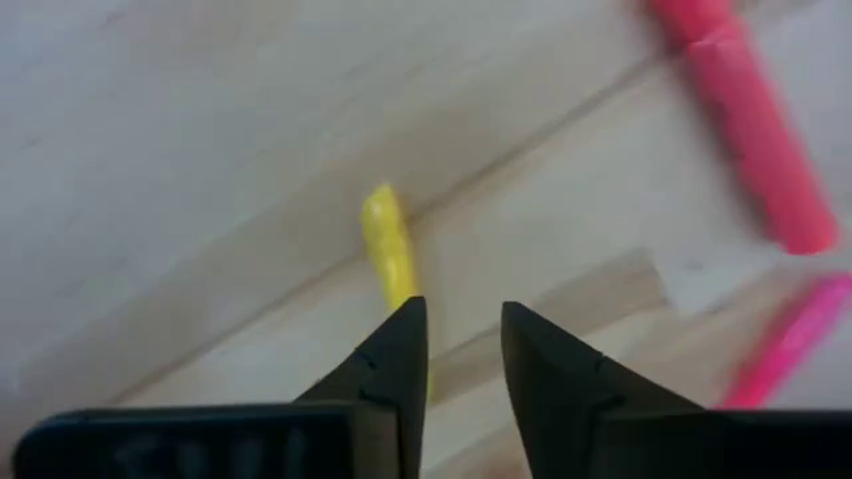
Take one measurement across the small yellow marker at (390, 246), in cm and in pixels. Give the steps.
True size ~ 1.6 cm
Edges: (366, 252), (409, 242)
Size in pixels = sqrt((409 - 366)**2 + (252 - 242)**2) = 44 px
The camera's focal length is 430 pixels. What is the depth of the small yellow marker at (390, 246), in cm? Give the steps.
Distance from the camera = focal length * true size / size in pixels = 430 * 1.6 / 44 = 15.6 cm
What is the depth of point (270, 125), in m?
0.144
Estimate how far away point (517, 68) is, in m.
0.145
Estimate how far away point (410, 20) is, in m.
0.139
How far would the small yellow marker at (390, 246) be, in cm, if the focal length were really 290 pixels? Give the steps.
Distance from the camera = focal length * true size / size in pixels = 290 * 1.6 / 44 = 10.5 cm
